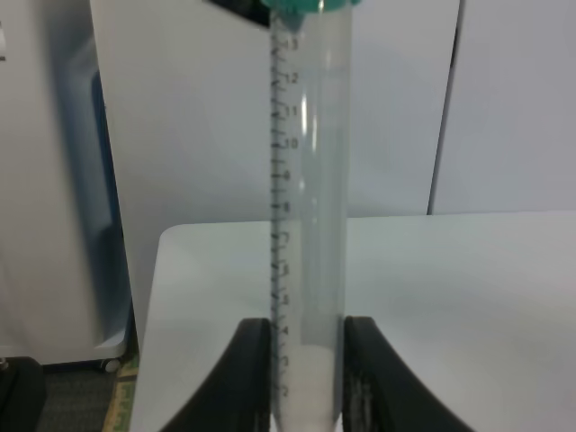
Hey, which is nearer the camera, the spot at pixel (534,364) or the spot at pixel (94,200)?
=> the spot at pixel (534,364)
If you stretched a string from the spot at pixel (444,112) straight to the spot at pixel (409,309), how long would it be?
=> approx. 24.2 cm
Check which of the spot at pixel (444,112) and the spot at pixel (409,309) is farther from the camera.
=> the spot at pixel (444,112)
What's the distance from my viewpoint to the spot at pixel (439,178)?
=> approx. 67.5 cm
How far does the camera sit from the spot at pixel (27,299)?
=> approx. 104.4 cm
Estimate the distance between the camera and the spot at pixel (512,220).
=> approx. 68.7 cm
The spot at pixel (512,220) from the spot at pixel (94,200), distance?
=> approx. 75.1 cm
